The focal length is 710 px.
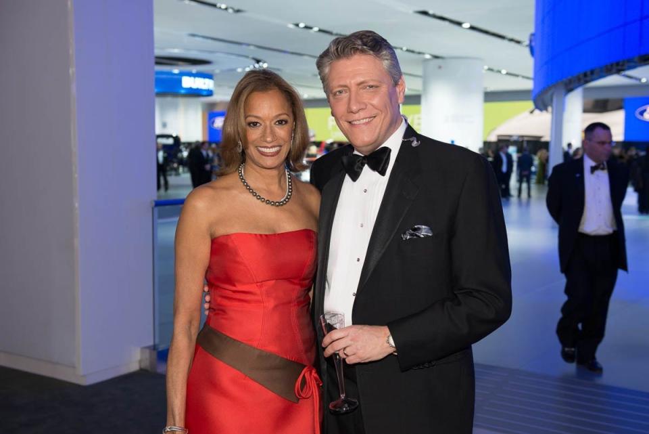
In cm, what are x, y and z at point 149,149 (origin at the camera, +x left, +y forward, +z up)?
(121, 492, 47)

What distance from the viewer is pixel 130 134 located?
4762mm

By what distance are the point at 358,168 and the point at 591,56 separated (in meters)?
9.16

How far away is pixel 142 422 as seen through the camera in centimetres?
407

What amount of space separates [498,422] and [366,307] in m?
2.52

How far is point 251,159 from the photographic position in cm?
233

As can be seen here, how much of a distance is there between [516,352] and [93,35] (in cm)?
386

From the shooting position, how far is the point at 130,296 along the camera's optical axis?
15.9 feet

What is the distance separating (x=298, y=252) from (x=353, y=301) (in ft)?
1.48

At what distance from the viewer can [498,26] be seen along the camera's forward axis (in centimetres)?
1841

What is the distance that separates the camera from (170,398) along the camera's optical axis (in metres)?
2.20

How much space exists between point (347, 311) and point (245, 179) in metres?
0.67

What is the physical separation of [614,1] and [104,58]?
6719 millimetres

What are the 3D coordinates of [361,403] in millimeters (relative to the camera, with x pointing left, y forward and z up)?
(-95, 1842, -480)

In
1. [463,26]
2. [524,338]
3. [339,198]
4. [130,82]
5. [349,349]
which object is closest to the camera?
[349,349]

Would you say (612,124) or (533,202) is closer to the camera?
(533,202)

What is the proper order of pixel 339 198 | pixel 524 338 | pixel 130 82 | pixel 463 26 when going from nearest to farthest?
1. pixel 339 198
2. pixel 130 82
3. pixel 524 338
4. pixel 463 26

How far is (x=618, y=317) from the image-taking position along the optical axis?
681 cm

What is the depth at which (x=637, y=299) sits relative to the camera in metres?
7.58

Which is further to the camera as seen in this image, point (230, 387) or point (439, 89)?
point (439, 89)

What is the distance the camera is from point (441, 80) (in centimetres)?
2500

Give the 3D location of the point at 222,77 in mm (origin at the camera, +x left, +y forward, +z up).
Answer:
(4622, 32406, 6326)

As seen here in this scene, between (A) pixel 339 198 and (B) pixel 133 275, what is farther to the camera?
(B) pixel 133 275
